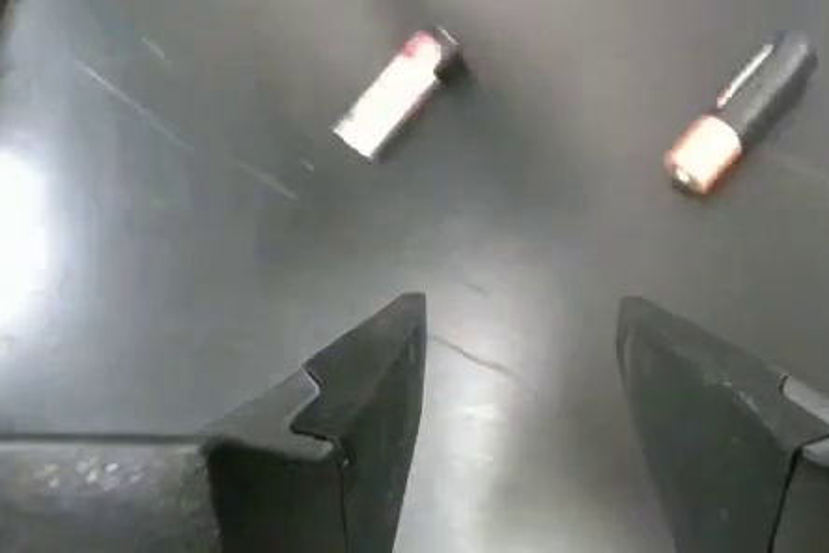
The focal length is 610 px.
Q1. Determine the left-right offset of the silver battery near (398,92) from the fingertips. No need to be exact.
A1. About 3 centimeters left.

Q2. how far do the fingers have to go forward to get to the silver battery near (398,92)
No need to be exact.
A2. Looks like 11 centimeters.

Q3. Tell me the up/down offset of the silver battery near (398,92) relative to the end effector's line of sight in the wrist image. No need to be exact.
A3. About 3 centimeters up.

